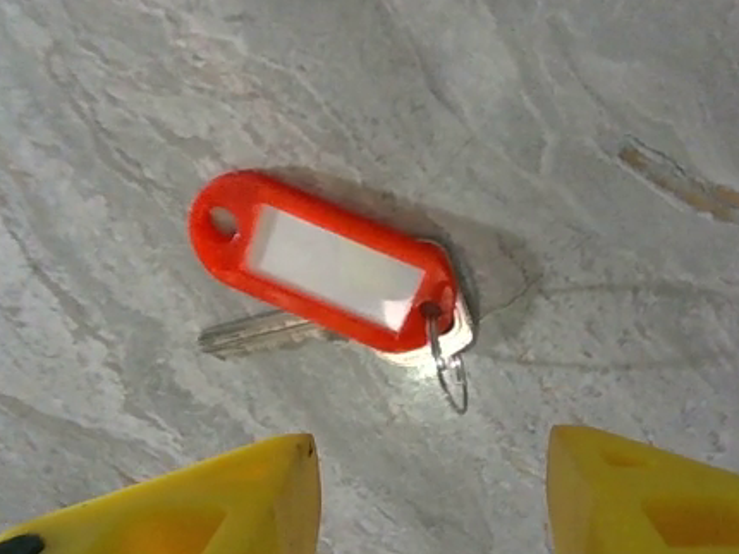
> The red tag: how long? (in millimeters) A rough figure will do. Answer in JSON.
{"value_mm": 49}
